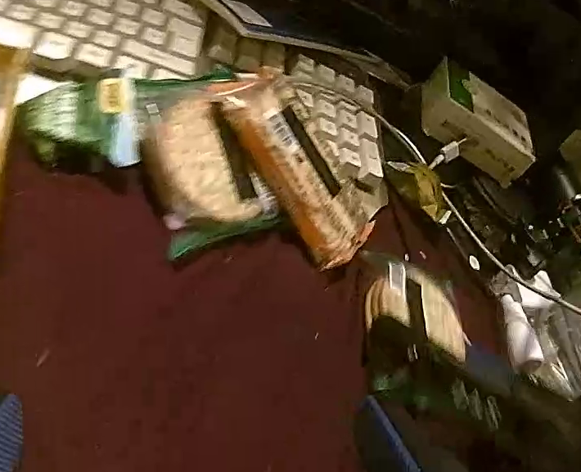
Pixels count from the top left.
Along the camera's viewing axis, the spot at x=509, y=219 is 0.400 m out.
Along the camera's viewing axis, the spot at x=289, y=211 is 0.275 m out.
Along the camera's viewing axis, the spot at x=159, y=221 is 0.245 m out.
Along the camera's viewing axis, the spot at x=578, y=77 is 0.401 m out.
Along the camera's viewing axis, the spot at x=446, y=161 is 0.393 m out.
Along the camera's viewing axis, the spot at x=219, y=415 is 0.201 m out.
